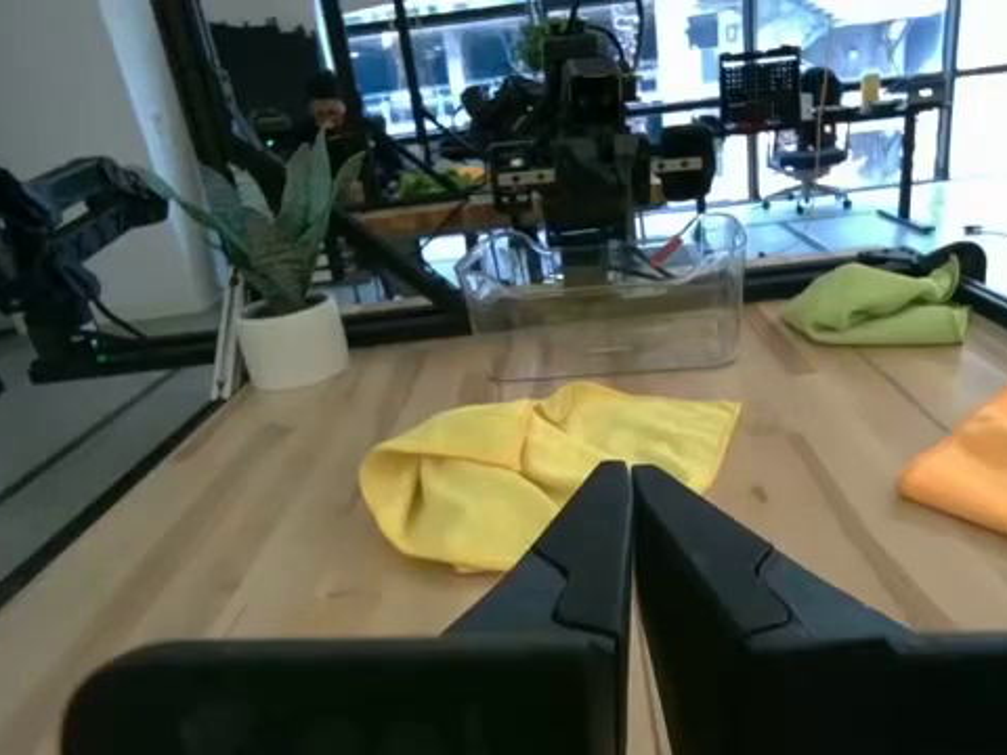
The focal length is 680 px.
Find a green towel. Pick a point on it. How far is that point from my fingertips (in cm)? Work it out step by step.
Where the fingertips would meet: at (647, 493), depth ≈ 10.9 cm
Green towel: at (865, 305), depth ≈ 60.5 cm
Forward = object depth - fingertip depth = 60.5 - 10.9 = 49.6 cm
Right of the fingertips ≈ 24.2 cm
Down from the fingertips ≈ -8.3 cm
Total distance = sqrt(forward^2 + right^2 + down^2) = sqrt(49.6^2 + 24.2^2 + (-8.3)^2) = 55.8 cm
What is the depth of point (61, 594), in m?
0.390
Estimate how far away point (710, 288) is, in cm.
57.7
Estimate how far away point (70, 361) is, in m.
0.748
